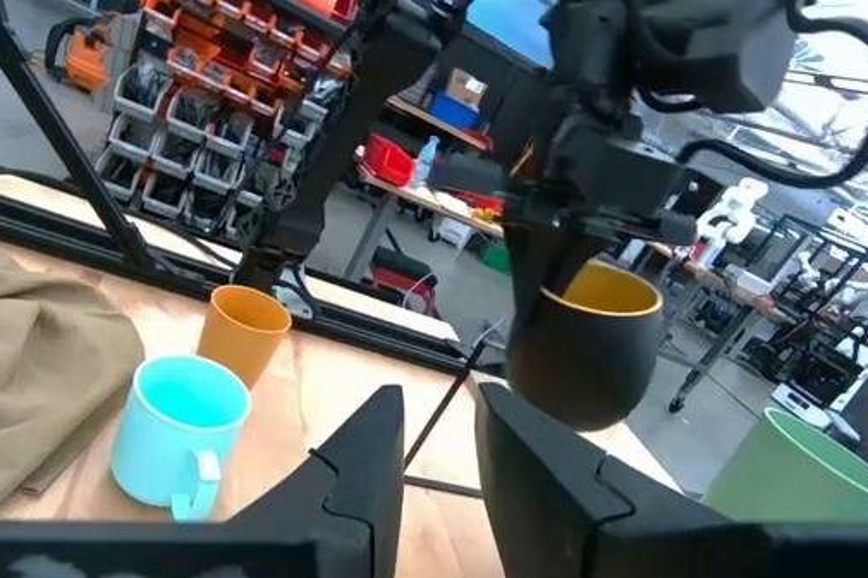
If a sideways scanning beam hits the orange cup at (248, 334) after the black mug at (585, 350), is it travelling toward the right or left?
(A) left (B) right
A
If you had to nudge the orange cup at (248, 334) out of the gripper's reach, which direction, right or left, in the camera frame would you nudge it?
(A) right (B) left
B
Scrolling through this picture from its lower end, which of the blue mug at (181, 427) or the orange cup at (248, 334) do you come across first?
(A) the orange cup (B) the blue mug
B
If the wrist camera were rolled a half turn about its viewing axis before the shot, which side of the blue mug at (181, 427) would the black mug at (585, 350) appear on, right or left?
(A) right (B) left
B
